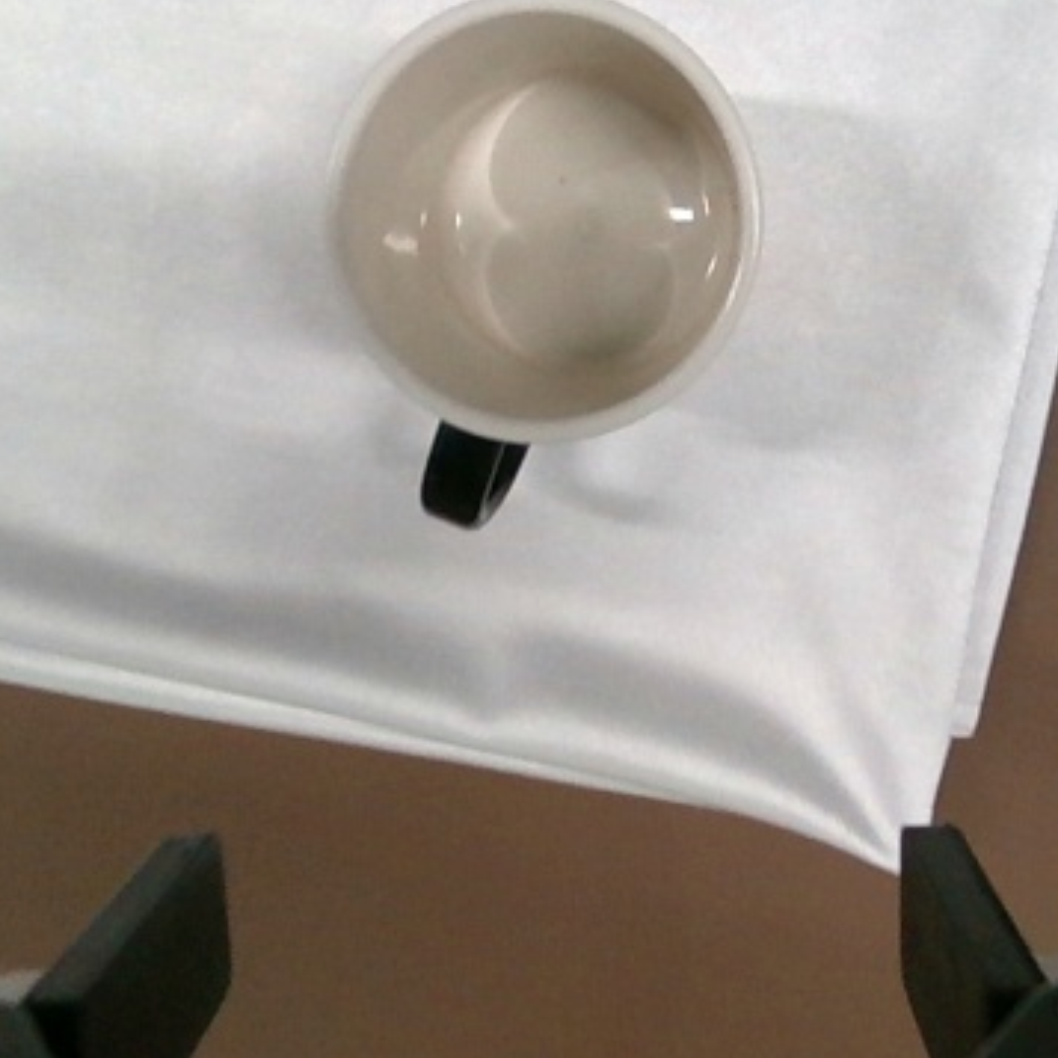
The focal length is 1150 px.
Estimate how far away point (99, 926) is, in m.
0.123
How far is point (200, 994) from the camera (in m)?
0.140
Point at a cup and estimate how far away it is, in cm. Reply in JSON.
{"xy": [546, 188], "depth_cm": 32.5}
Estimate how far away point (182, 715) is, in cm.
35.7
